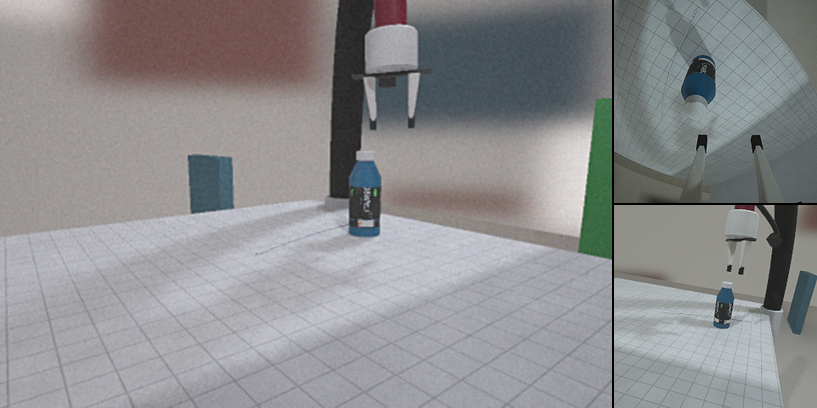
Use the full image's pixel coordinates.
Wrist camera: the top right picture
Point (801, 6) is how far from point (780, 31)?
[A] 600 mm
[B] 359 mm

B

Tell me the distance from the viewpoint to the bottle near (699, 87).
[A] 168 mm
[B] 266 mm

A

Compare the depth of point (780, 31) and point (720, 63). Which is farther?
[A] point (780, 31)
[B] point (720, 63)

A

